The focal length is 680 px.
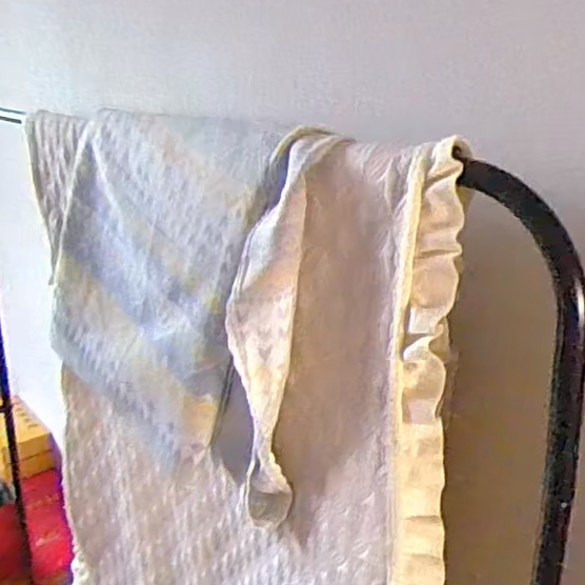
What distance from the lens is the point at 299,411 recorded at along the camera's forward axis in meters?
0.591

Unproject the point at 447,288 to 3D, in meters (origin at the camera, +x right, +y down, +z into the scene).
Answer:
(0.099, -0.002, 0.432)

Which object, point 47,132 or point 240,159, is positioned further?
point 47,132

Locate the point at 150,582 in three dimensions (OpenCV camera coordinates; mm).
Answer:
(-202, 414, 959)

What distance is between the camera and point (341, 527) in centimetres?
55.4

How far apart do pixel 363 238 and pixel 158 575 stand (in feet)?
2.215

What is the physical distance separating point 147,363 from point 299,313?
0.207 m

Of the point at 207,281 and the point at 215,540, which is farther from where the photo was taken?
the point at 215,540

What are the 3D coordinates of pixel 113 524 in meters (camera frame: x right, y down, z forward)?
(-0.265, 0.343, 0.994)

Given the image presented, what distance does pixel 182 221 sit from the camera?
2.002 ft

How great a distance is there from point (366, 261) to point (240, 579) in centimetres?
46.1

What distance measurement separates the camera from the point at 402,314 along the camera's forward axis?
45.6cm

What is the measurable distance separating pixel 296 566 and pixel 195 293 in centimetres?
28.1

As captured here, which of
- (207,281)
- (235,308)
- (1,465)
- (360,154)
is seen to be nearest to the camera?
(360,154)

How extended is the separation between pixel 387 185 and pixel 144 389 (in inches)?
14.16

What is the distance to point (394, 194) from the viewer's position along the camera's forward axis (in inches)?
17.99

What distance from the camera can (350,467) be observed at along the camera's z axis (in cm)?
53.4

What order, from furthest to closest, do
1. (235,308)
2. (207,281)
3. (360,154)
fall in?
(207,281) > (235,308) > (360,154)

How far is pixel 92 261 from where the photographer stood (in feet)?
2.438

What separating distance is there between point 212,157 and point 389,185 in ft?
0.618

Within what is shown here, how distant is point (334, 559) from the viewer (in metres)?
0.566

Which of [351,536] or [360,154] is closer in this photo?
[360,154]

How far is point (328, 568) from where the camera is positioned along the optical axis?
0.577m
